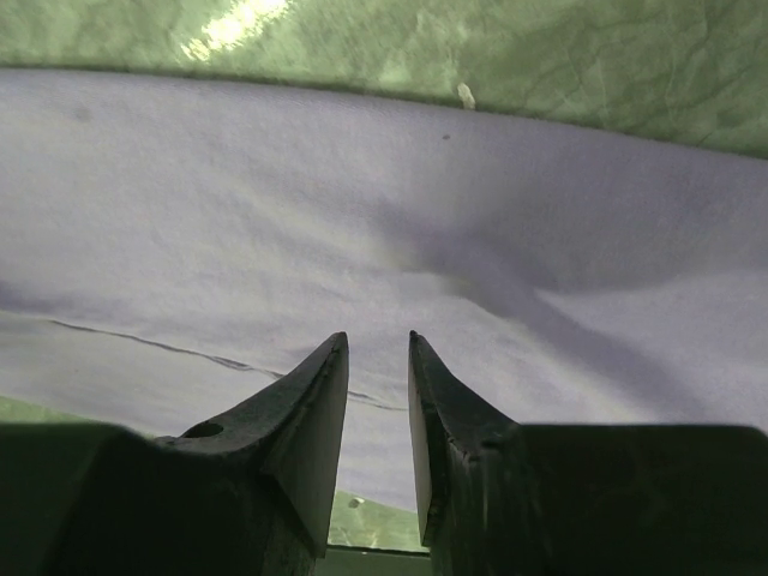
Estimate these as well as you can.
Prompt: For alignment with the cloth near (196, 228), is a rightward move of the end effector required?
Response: No.

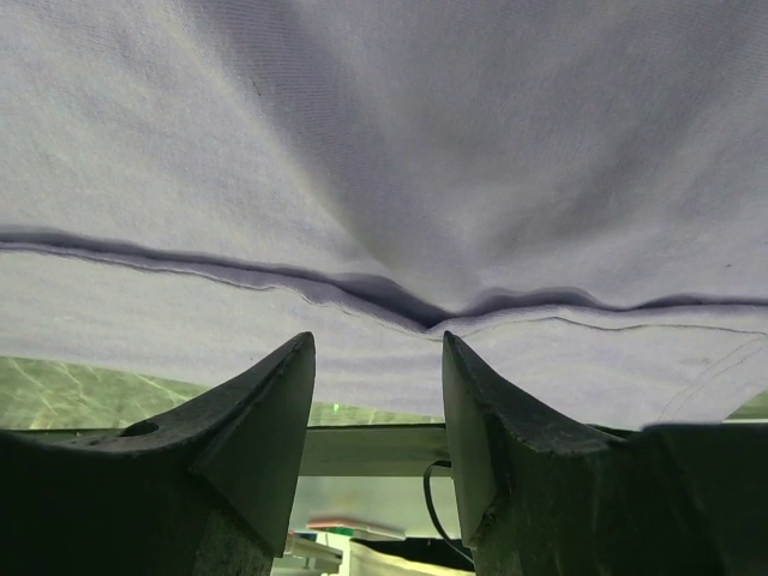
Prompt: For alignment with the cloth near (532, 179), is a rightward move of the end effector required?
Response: Yes.

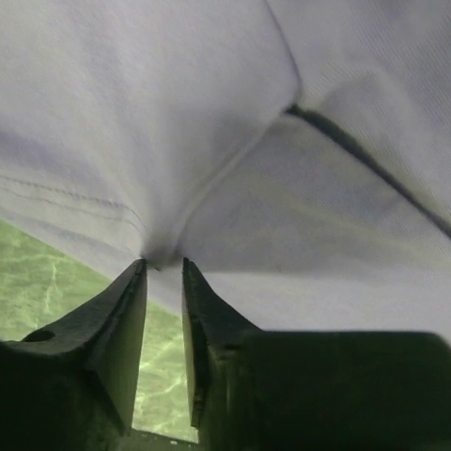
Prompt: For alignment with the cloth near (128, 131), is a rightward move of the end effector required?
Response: No.

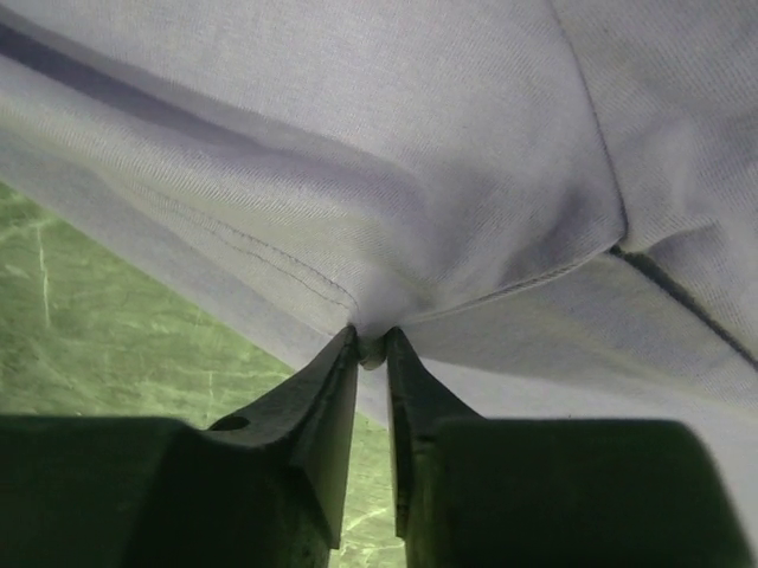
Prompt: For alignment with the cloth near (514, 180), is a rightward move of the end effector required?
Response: Yes.

